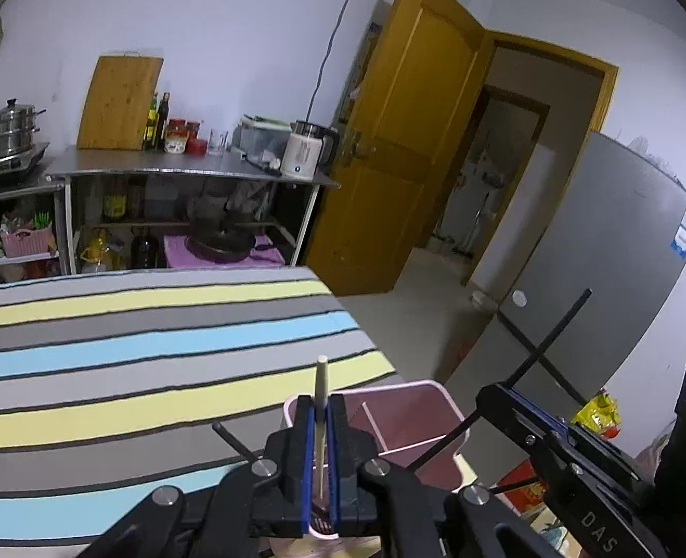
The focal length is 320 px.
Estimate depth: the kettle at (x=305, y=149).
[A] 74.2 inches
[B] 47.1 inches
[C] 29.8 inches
B
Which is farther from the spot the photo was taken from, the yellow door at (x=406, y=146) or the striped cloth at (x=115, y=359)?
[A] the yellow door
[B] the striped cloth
A
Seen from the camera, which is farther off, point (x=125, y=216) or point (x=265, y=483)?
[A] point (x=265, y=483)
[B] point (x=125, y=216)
B
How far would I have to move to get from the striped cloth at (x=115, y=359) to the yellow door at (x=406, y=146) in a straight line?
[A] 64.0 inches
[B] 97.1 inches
A
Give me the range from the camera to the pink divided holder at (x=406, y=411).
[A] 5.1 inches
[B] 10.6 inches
B
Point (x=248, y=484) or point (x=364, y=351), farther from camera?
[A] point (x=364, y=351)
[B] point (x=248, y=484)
A
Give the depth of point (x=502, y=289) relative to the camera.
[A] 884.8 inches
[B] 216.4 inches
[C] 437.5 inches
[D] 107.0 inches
D
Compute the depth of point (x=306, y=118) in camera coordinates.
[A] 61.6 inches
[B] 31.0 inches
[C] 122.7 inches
A
